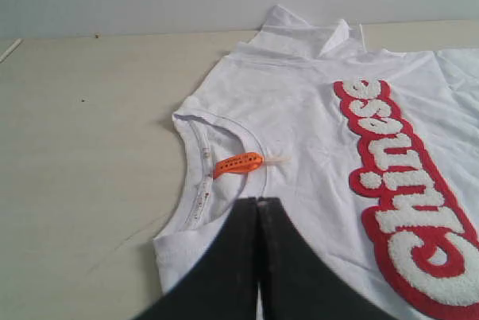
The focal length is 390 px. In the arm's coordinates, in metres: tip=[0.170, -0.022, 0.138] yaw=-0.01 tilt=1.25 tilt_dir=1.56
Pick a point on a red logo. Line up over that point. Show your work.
Red logo: at (431, 257)
Going straight down, the gripper lands: below the picture
Offset right in the picture ≈ 0.131 m
Offset up in the picture ≈ 0.092 m
Picture right, in the arm's axes = (cos(yaw), sin(yaw)) = (cos(-0.01), sin(-0.01)) = (1.000, -0.010)
Picture up, in the arm's axes = (-sin(yaw), cos(yaw)) = (0.010, 1.000)
Move = offset right × picture right + offset up × picture up = 0.131 × (1.000, -0.010) + 0.092 × (0.010, 1.000) = (0.132, 0.091) m
Goal = tip + move = (0.170, -0.022) + (0.132, 0.091) = (0.302, 0.069) m
Distance to move = √(0.132² + 0.091²) = 0.160 m
Lined up already (within 0.02 m)? 0.160 ≥ 0.02, so no
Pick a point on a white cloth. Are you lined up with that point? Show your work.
White cloth: at (268, 100)
Going straight down, the gripper lands: below the picture
Offset right in the picture ≈ 0.018 m
Offset up in the picture ≈ 0.320 m
Picture right, in the arm's axes = (cos(yaw), sin(yaw)) = (cos(-0.01), sin(-0.01)) = (1.000, -0.010)
Picture up, in the arm's axes = (-sin(yaw), cos(yaw)) = (0.010, 1.000)
Move = offset right × picture right + offset up × picture up = 0.018 × (1.000, -0.010) + 0.320 × (0.010, 1.000) = (0.021, 0.320) m
Goal = tip + move = (0.170, -0.022) + (0.021, 0.320) = (0.191, 0.298) m
Distance to move = √(0.021² + 0.320²) = 0.321 m
Lined up (within 0.02 m)? 0.321 ≥ 0.02, so no
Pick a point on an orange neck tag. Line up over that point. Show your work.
Orange neck tag: at (241, 164)
Going straight down, the gripper lands: below the picture
Offset right in the picture ≈ -0.013 m
Offset up in the picture ≈ 0.191 m
Picture right, in the arm's axes = (cos(yaw), sin(yaw)) = (cos(-0.01), sin(-0.01)) = (1.000, -0.010)
Picture up, in the arm's axes = (-sin(yaw), cos(yaw)) = (0.010, 1.000)
Move = offset right × picture right + offset up × picture up = -0.013 × (1.000, -0.010) + 0.191 × (0.010, 1.000) = (-0.011, 0.191) m
Goal = tip + move = (0.170, -0.022) + (-0.011, 0.191) = (0.159, 0.169) m
Distance to move = √((-0.011)² + 0.191²) = 0.191 m
Lined up already (within 0.02 m)? 0.191 ≥ 0.02, so no
